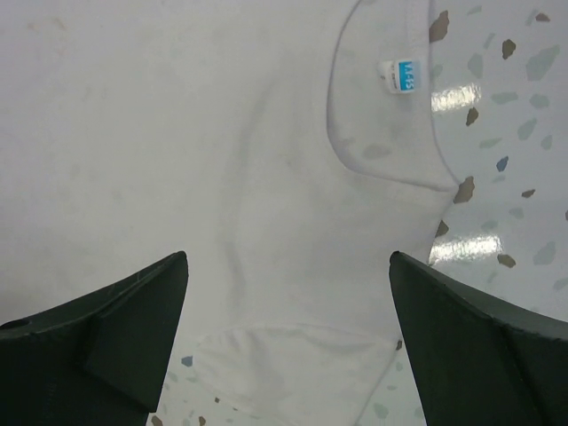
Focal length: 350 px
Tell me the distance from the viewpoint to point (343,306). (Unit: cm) Approx. 30.3 centimetres.
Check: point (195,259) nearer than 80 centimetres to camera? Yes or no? Yes.
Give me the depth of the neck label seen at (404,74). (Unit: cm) Approx. 25.9 centimetres.
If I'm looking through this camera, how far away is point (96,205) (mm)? Approx. 362 millimetres.
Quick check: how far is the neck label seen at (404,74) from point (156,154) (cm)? Approx. 23.0 centimetres.
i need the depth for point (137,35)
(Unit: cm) Approx. 31.7 centimetres.
